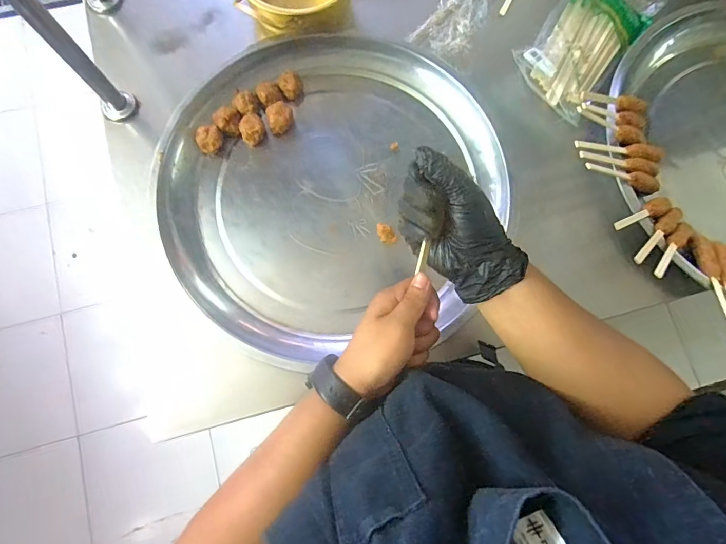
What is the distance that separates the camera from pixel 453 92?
595 millimetres

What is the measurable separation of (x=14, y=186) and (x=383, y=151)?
1.859m

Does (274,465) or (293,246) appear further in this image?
(293,246)

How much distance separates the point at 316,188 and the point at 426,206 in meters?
0.286

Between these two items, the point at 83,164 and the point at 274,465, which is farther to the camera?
the point at 83,164

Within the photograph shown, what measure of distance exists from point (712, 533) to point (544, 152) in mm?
533

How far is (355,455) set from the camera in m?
0.300

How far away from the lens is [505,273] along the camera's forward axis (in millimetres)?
351

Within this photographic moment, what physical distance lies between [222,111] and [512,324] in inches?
19.04

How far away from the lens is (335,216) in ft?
1.890

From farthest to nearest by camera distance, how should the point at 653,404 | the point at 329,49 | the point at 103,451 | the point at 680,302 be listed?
the point at 103,451, the point at 329,49, the point at 680,302, the point at 653,404

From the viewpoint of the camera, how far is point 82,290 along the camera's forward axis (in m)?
1.450

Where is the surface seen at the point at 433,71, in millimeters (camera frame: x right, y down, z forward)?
(103, -294, 603)

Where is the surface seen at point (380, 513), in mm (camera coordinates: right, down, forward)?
(10, 135, 230)

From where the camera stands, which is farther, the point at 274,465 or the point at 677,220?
the point at 677,220

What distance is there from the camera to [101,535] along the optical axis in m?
1.313

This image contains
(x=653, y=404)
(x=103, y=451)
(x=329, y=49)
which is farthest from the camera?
(x=103, y=451)

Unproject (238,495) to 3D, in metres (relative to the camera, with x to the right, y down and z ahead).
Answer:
(-0.099, 0.178, 0.328)

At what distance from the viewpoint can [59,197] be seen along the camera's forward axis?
1450mm

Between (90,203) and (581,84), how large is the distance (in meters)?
1.534

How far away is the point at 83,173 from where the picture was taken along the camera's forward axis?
144.2 centimetres

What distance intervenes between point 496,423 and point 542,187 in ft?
1.461

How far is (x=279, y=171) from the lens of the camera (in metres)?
0.594
